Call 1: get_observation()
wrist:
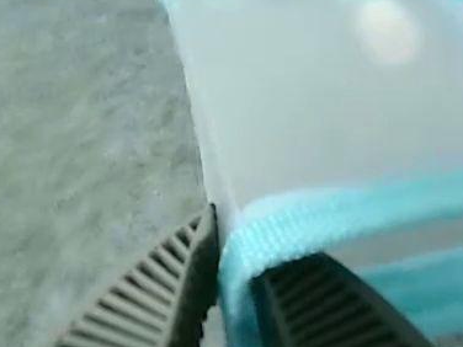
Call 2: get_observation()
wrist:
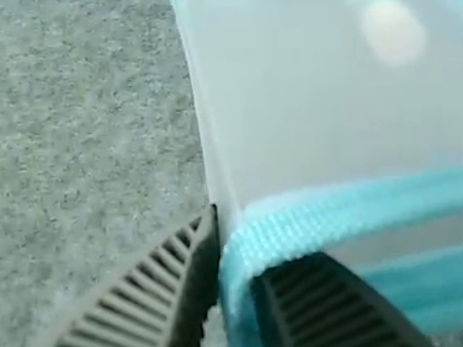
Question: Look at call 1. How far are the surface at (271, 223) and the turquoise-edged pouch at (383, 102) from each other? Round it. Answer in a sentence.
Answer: The straight-line distance between the surface at (271, 223) and the turquoise-edged pouch at (383, 102) is 10 centimetres.

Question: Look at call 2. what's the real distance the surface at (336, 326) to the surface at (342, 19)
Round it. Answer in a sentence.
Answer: Measured point to point, the surface at (336, 326) and the surface at (342, 19) are 16 centimetres apart.

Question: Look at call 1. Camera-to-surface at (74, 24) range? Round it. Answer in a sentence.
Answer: The surface at (74, 24) has a depth from the camera of 29 centimetres.

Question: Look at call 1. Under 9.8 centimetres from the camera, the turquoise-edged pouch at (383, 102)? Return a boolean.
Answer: false

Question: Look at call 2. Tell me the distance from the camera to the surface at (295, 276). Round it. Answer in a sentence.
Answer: The photo places the surface at (295, 276) at a depth of 10 centimetres.

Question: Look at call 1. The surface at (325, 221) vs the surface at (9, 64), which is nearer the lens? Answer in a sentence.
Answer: In the comparison between the surface at (325, 221) and the surface at (9, 64), the closer to the camera is the surface at (325, 221).

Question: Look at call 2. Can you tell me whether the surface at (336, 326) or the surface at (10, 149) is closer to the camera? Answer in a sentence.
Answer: Of the surface at (10, 149) and the surface at (336, 326), the one nearer the lens is the surface at (336, 326).

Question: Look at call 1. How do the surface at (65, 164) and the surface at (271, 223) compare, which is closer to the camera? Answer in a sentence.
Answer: Depth-wise, of the surface at (65, 164) and the surface at (271, 223), the nearer is the surface at (271, 223).

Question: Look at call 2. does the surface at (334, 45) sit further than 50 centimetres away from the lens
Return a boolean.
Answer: false

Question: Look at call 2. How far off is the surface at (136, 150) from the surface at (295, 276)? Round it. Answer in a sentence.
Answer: A string stretched from the surface at (295, 276) to the surface at (136, 150) would measure 14 centimetres.

